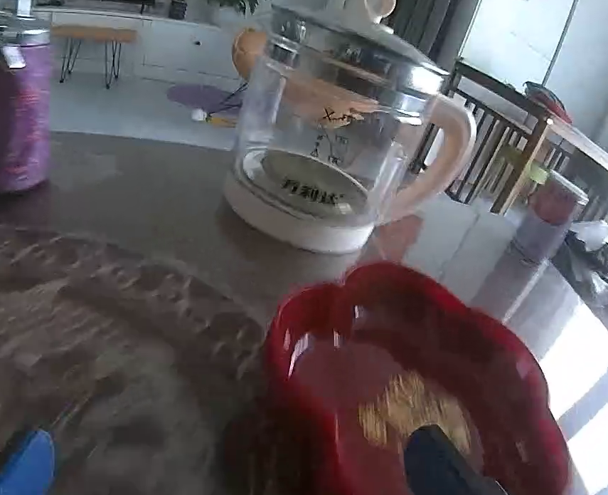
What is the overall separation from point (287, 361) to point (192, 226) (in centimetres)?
18.8

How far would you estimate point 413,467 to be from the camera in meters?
0.10

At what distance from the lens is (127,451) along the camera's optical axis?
16.8 cm

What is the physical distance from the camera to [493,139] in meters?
1.95

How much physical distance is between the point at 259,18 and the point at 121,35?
34.78 inches

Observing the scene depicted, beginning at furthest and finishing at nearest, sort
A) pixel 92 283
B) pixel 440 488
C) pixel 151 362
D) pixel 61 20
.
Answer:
1. pixel 61 20
2. pixel 92 283
3. pixel 151 362
4. pixel 440 488

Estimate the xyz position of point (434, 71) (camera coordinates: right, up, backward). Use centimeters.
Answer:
(10.6, 13.8, -31.5)

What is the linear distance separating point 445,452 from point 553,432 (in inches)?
6.52

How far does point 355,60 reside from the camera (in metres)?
0.29

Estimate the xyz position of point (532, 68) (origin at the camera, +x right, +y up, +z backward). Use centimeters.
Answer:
(145.4, 113.7, -230.5)

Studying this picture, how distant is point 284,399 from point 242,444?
1.80 inches

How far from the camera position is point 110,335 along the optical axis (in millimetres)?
219

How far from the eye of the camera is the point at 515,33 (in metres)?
2.14

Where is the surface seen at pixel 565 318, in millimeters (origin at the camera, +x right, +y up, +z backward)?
(326, -73, -465)

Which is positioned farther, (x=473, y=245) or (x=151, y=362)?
(x=473, y=245)

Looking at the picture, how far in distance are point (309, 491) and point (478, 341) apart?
143mm

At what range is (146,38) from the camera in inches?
89.57

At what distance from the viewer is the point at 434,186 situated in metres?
0.42

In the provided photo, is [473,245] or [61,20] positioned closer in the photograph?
[473,245]

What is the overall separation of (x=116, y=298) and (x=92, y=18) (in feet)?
8.37

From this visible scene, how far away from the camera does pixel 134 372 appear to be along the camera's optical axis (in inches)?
8.07

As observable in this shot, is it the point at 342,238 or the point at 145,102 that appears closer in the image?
the point at 342,238

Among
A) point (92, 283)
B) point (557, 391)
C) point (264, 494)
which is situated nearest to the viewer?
point (264, 494)
